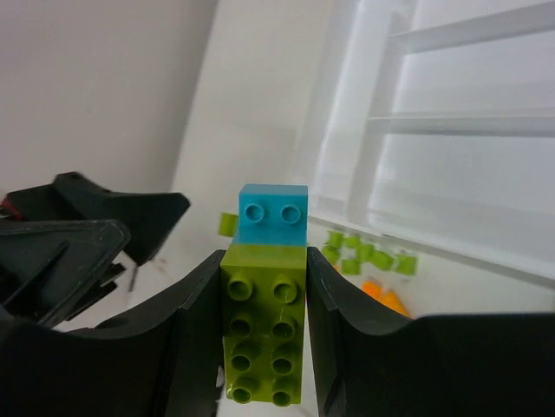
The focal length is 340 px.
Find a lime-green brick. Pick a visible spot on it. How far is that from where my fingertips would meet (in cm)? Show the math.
Where the fingertips would meet: pixel (267, 255), depth ≈ 14.9 cm
Lime-green brick: pixel (228, 221), depth ≈ 46.2 cm
Ahead = object depth − fingertip depth = 46.2 − 14.9 = 31.3 cm
Right of the fingertips ≈ -6.3 cm
Down from the fingertips ≈ -0.6 cm
Total distance = √(ahead² + right² + down²) = √(31.3² + (-6.3)² + (-0.6)²) = 31.9 cm
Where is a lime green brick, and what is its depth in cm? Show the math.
Pixel: (382, 261)
Opposite edges: (372, 255), (391, 265)
Span in the image = √((391 − 372)² + (265 − 255)²) = 21 px
True span ≈ 2.0 cm
Distance = focal length × true span / span in the image = 340 × 2.0 / 21 = 32.4 cm
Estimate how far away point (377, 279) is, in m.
0.332
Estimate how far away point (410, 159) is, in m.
0.321
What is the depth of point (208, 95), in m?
0.650
